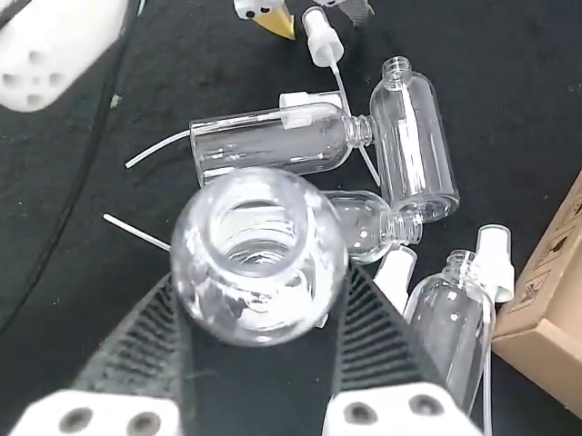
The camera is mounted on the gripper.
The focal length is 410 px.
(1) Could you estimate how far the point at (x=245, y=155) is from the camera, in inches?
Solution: 9.4 in
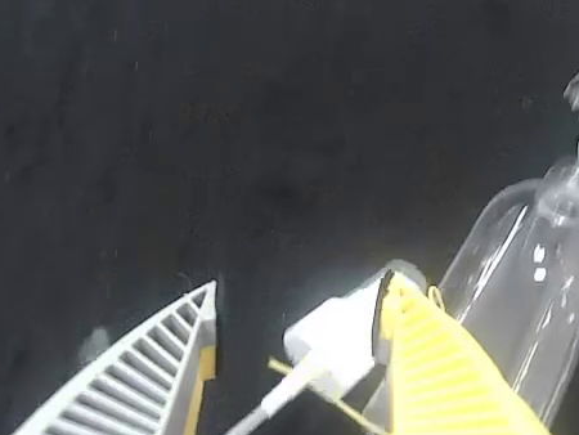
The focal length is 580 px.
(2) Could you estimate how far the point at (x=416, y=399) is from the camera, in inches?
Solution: 3.9 in
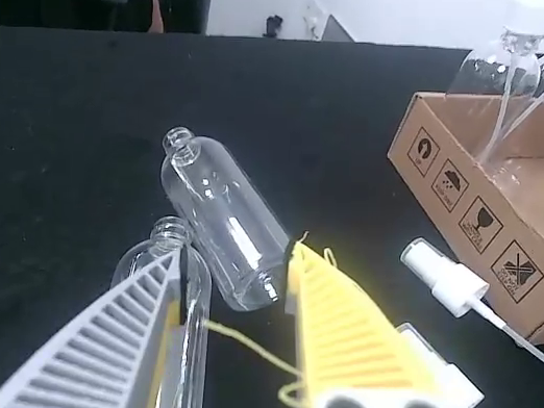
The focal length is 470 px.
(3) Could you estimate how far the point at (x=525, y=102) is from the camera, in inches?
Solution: 11.2 in
